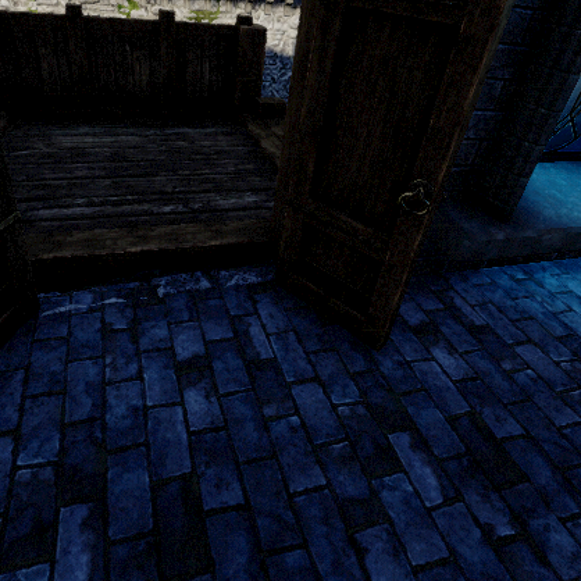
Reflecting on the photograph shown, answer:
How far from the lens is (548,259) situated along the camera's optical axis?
3.88 m

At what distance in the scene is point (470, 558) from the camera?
197cm

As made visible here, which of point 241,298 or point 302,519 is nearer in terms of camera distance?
point 302,519

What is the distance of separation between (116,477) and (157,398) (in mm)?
423

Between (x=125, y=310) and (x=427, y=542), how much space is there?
194 cm

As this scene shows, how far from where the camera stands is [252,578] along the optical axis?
176cm

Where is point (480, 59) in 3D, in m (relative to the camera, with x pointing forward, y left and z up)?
(1.73, -0.73, 0.91)

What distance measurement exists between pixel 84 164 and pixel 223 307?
2.41 meters

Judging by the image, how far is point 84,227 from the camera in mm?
3286

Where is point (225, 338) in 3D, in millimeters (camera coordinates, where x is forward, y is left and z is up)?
(2650, 397, -271)

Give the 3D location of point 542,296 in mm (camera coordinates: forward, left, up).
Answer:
(3480, -1831, -20)

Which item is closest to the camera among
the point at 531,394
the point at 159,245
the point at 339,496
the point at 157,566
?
the point at 157,566

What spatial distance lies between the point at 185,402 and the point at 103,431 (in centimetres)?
40

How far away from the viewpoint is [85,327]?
2536mm

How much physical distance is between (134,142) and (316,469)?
156 inches

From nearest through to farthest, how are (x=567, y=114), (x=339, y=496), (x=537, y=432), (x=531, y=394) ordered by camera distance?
1. (x=339, y=496)
2. (x=537, y=432)
3. (x=531, y=394)
4. (x=567, y=114)

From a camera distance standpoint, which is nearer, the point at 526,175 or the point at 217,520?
the point at 217,520

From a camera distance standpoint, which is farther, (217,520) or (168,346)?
(168,346)

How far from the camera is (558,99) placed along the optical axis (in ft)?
8.07

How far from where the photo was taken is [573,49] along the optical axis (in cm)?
232

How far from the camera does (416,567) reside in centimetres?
190

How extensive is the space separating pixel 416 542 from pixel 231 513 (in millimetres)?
758

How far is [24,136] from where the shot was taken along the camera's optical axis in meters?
4.38
